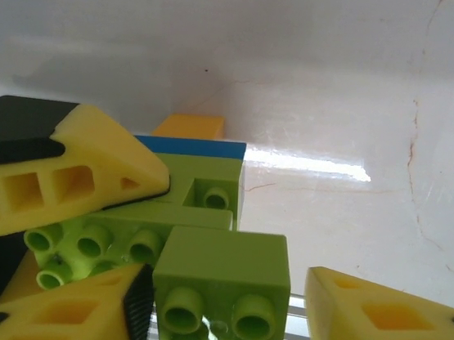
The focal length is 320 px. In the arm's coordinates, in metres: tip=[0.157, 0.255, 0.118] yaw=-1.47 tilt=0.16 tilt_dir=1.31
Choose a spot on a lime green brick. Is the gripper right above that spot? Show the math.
Lime green brick: pixel (222, 281)
Where the gripper would land: (228, 279)
Gap right in the image ≈ 0.001 m
Gap up in the image ≈ 0.014 m
Image right, in the arm's axes = (cos(yaw), sin(yaw)) = (cos(-1.47), sin(-1.47)) = (0.101, -0.995)
Image up, in the arm's axes = (-sin(yaw), cos(yaw)) = (0.995, 0.101)
Move = gap right · image right + gap up · image up = 0.001 · (0.101, -0.995) + 0.014 · (0.995, 0.101) = (0.014, 0.000) m
New position = tip + move = (0.157, 0.255) + (0.014, 0.000) = (0.171, 0.255) m
Distance to move = √(0.014² + 0.000²) = 0.014 m
Lined up (within 0.02 m)? 0.014 < 0.02, so yes
